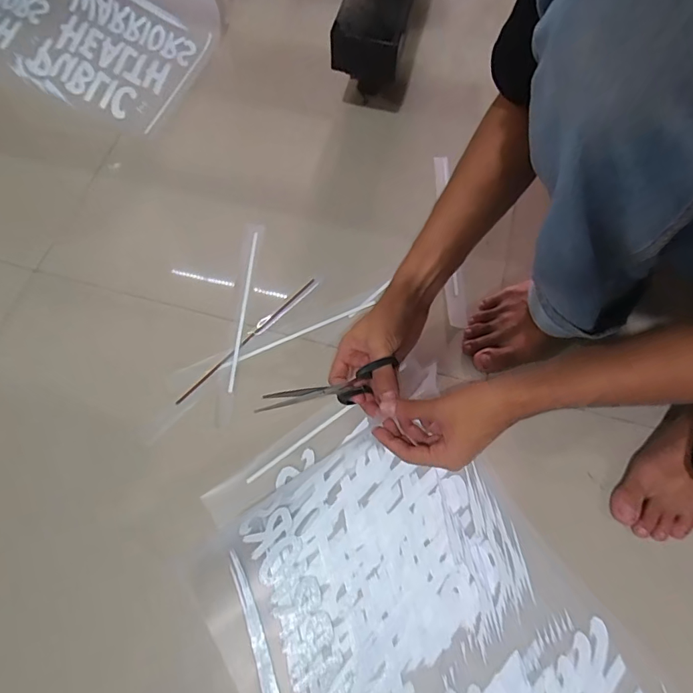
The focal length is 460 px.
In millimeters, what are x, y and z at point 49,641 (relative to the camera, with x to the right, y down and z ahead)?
(-304, 303, 495)

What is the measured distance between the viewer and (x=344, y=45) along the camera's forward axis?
23.21 inches

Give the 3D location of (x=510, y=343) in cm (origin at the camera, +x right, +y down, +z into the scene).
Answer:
(19.9, -0.4, 54.5)

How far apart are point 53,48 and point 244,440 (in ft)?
2.520

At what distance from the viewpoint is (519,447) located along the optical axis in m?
0.541

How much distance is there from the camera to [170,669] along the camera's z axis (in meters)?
0.482

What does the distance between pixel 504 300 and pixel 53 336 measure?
558 mm

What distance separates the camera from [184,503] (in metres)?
0.529

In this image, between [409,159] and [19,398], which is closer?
[19,398]

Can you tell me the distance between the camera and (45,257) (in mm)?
627

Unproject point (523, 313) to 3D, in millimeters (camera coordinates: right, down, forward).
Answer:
(219, -41, 553)

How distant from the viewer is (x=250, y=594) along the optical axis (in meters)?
0.481

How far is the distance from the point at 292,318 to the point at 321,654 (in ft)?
1.205

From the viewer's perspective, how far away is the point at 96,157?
0.682m

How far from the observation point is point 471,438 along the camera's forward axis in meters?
0.424

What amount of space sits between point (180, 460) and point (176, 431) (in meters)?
0.034

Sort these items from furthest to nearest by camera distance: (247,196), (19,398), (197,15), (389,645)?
(197,15) → (247,196) → (19,398) → (389,645)

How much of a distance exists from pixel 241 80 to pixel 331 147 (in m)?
0.188

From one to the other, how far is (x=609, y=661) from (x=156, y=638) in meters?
0.457

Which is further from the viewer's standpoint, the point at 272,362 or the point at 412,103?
the point at 412,103

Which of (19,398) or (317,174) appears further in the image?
(317,174)

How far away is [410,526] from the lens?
1.641 feet

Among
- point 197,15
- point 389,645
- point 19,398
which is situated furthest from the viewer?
point 197,15
